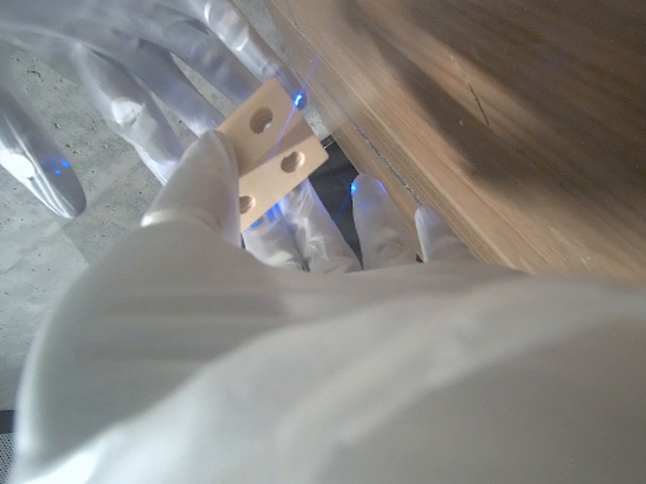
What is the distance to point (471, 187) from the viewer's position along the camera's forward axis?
8.11 inches

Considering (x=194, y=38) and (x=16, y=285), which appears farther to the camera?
(x=16, y=285)

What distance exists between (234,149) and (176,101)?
87 millimetres

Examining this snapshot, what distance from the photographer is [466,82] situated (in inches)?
5.90

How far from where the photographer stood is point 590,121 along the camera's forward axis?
0.098 m

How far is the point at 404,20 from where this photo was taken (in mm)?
171

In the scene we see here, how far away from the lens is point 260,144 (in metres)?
0.129

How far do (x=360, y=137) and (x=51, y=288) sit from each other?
0.937 meters

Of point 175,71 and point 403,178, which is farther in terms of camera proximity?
point 403,178

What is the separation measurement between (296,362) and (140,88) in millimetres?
182

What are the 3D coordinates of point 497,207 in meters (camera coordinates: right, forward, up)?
(0.113, 0.188, 0.020)

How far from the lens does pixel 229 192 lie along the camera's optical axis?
3.76 inches

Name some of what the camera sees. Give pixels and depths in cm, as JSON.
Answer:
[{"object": "wooden block", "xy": [269, 145], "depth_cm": 12.9}]

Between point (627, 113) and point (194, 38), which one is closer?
point (627, 113)

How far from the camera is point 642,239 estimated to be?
10.3cm

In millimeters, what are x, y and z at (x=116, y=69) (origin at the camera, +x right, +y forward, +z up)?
(-108, 166, 84)

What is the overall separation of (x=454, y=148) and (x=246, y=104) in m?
0.139

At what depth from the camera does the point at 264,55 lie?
0.178 m
